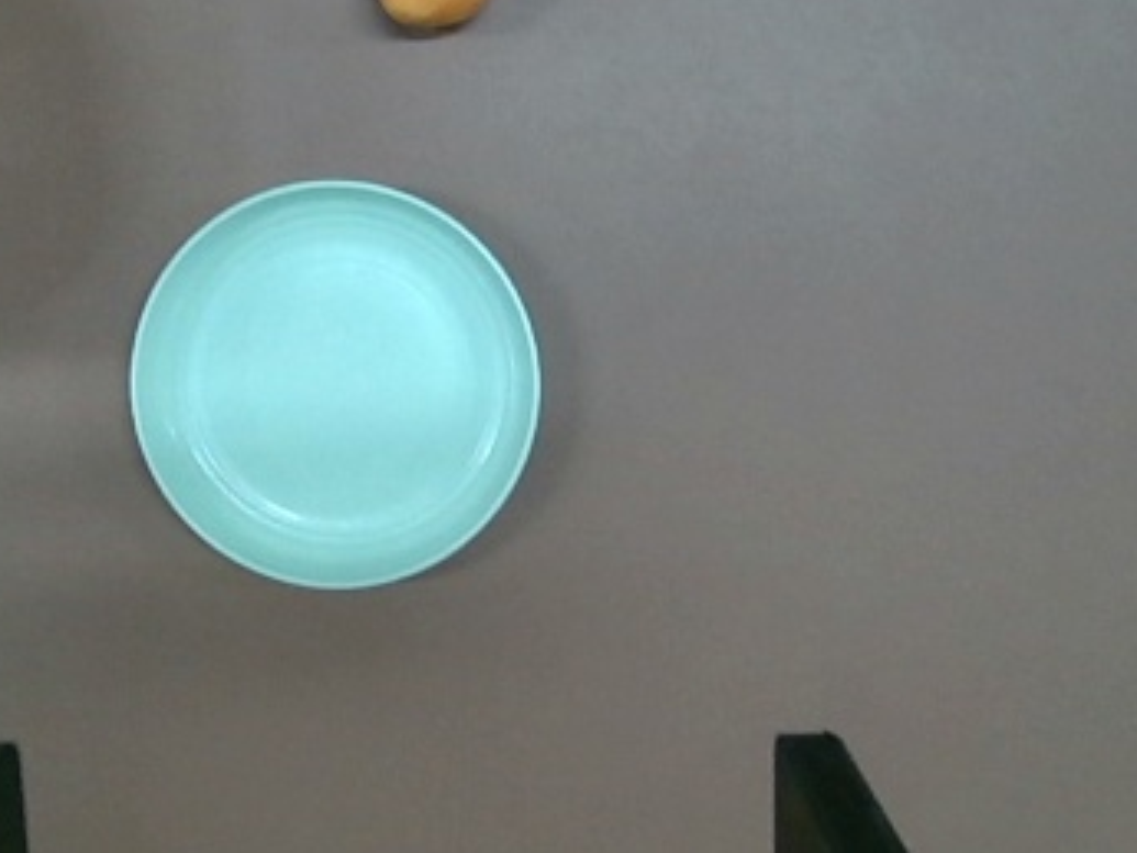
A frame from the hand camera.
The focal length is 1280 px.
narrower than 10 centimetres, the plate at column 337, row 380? no
